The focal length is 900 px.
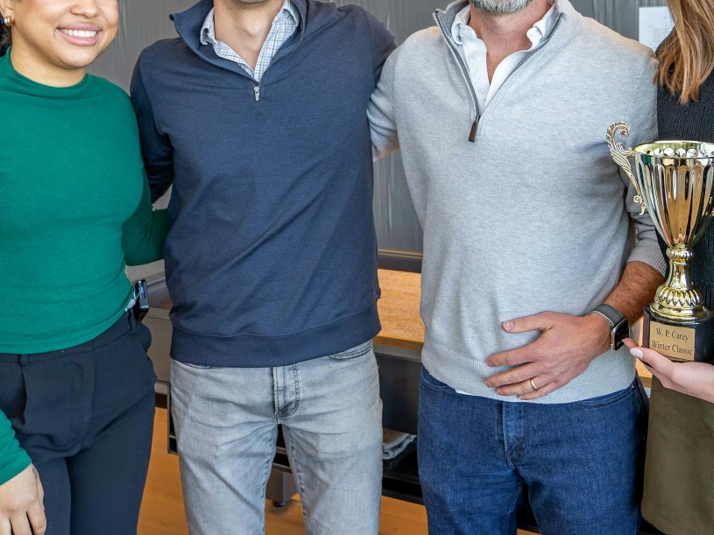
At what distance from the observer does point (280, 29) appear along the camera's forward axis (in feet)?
5.38

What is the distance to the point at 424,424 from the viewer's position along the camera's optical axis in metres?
1.60

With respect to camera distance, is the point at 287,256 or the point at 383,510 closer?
the point at 287,256

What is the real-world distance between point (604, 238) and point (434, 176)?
299 mm

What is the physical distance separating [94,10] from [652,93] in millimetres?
903

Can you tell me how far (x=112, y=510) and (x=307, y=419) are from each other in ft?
1.17

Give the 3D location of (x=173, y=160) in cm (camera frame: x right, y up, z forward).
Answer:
(-34, 20, 169)

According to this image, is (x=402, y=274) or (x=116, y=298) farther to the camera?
(x=402, y=274)

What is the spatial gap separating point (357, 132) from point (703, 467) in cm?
81

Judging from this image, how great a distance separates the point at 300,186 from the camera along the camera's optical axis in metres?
1.59

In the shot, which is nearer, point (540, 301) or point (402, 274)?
point (540, 301)

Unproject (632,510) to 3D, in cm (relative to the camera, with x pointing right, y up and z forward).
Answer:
(45, -40, 149)

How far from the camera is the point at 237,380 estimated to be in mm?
1627

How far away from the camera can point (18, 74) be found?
1.43 meters

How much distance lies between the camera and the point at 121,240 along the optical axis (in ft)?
5.23

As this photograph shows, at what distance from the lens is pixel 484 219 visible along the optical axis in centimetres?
145

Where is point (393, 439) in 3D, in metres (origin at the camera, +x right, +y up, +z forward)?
(0.10, -0.43, 2.33)

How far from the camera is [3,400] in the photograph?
4.64ft

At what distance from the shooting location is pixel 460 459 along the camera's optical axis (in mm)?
1535

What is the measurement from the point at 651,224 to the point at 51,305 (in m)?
0.97

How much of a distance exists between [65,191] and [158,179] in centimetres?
36
